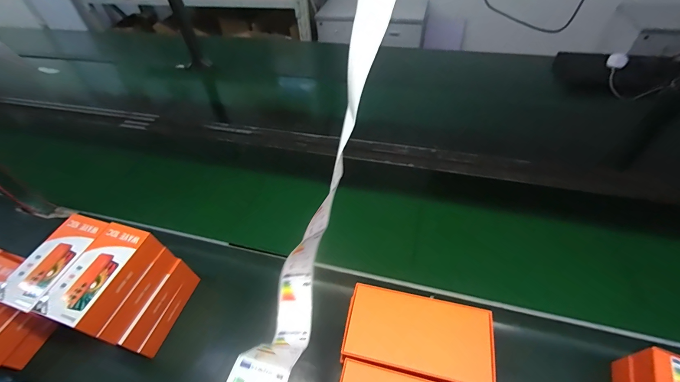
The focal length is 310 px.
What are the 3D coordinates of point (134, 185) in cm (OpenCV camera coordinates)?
(-82.4, -2.2, 125.8)

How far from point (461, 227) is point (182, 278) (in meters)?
0.78

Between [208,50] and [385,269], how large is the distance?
1.45 meters

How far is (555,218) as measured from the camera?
2.751ft

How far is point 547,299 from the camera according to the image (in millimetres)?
773

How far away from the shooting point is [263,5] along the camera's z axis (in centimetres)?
224.5

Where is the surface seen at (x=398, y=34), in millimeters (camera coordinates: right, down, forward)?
(448, -1203, 2405)

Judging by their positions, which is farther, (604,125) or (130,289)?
(604,125)

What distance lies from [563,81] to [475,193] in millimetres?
921

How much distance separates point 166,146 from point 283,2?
1532 mm

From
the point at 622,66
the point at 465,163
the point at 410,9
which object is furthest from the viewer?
the point at 410,9

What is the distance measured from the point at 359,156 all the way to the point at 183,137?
726mm

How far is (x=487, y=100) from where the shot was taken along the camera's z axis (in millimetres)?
1680

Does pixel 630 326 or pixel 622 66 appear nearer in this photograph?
pixel 630 326

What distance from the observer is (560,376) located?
597 millimetres

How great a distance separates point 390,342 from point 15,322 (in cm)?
74.6

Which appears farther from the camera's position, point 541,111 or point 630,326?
point 541,111

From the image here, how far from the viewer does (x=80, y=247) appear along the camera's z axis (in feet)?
1.95

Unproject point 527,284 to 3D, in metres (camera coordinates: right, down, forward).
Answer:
(0.491, 0.244, 0.818)

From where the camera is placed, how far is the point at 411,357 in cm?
48.5

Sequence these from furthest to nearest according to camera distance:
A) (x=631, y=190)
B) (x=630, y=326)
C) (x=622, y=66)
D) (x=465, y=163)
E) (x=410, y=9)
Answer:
1. (x=410, y=9)
2. (x=622, y=66)
3. (x=631, y=190)
4. (x=465, y=163)
5. (x=630, y=326)

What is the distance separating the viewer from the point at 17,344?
0.64 m

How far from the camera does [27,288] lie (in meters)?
0.54
